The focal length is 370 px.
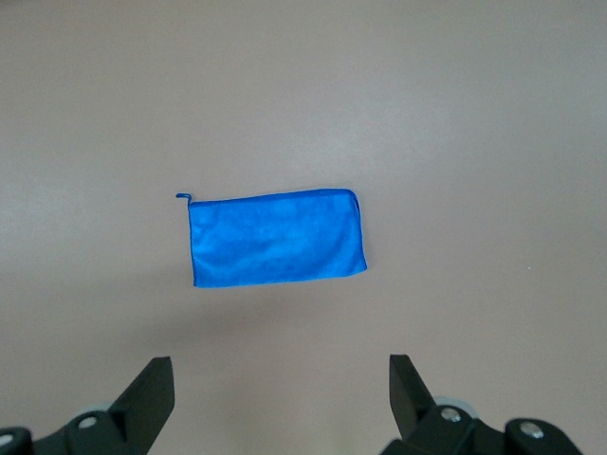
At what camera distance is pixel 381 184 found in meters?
0.618

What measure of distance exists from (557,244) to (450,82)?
13.11 inches

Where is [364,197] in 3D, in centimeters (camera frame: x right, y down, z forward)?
(9.9, -5.3, 62.0)

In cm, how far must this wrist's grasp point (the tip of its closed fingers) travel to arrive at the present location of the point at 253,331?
49.6

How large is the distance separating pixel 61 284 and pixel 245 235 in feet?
1.077

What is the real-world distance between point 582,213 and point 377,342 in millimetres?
418

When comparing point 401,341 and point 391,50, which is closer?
point 391,50

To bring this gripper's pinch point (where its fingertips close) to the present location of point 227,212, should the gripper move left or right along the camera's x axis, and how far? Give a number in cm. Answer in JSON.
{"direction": "left", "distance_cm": 12.2}

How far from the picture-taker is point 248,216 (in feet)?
2.038

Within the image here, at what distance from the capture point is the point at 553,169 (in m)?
0.617

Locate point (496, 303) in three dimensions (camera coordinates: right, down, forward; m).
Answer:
(0.333, 0.131, 0.638)

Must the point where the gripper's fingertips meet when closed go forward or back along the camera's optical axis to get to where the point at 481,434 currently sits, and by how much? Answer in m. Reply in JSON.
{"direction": "back", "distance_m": 0.063}

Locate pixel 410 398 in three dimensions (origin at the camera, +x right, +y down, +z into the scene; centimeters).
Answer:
(3.4, 5.5, 11.8)

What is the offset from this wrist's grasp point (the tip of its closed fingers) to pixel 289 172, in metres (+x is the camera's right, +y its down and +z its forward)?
(-0.016, -0.154, 0.452)

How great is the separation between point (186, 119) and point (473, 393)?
2.268 feet

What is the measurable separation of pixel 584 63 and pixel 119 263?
2.779ft

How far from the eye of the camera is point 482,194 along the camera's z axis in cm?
62.0

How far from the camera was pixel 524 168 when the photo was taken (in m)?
0.617

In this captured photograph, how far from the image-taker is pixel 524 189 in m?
0.620

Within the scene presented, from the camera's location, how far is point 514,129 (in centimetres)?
61.1

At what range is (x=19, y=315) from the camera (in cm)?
62.8

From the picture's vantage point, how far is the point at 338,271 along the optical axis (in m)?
0.627

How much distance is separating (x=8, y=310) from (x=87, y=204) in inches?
9.20
